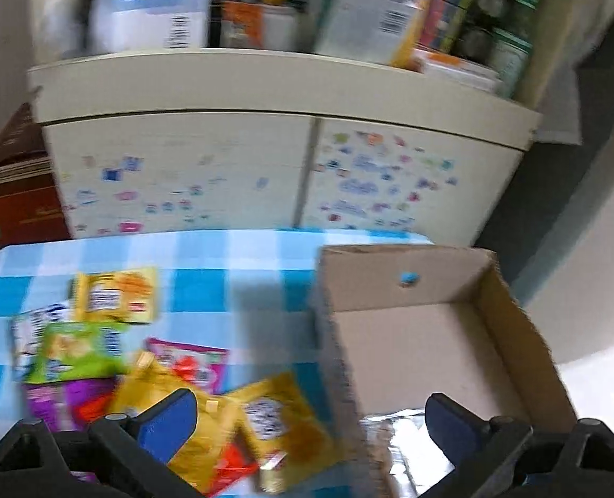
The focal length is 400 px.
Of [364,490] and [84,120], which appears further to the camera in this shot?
[84,120]

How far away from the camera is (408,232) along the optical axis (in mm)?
494

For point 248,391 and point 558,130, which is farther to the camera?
point 558,130

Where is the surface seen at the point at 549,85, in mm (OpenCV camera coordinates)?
(292, -212, 388)

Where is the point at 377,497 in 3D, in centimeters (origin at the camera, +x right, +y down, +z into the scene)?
(4.2, 14.7, 19.9)

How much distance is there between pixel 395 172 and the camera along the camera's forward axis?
1.412ft

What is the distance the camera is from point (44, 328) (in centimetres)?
29.5

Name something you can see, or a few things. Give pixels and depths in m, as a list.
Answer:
- red-brown box (25, 175): 0.498 m
- blue-checked tablecloth (250, 270): 0.403 m
- silver foil packet (390, 450): 0.245 m
- open cardboard box (422, 333): 0.365 m
- cream cabinet (281, 164): 0.399 m

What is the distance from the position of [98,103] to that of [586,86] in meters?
0.564

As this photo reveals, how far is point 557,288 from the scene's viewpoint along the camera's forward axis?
485 millimetres

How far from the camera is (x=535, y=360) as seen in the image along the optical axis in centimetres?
31.2

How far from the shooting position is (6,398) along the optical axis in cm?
25.4

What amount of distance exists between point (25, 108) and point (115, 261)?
0.525 m

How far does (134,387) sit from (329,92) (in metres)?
0.297

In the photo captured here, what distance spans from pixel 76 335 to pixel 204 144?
0.211 m

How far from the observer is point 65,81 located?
0.281m

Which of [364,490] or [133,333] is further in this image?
[133,333]

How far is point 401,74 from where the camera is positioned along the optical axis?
1.137 ft
